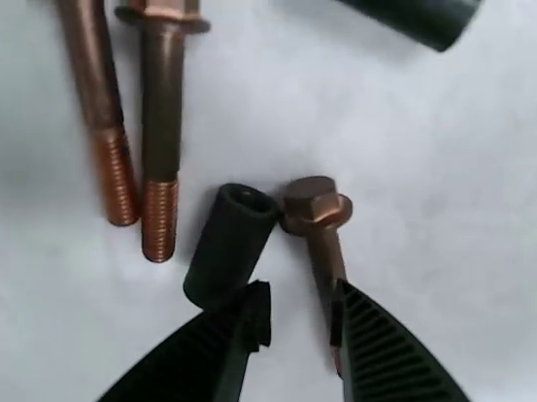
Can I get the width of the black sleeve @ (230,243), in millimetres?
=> 19 mm
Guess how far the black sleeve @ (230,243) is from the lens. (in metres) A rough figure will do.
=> 0.12 m
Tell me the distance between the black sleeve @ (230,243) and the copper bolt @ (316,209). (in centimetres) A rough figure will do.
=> 3 cm
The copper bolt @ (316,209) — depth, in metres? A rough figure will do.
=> 0.13 m
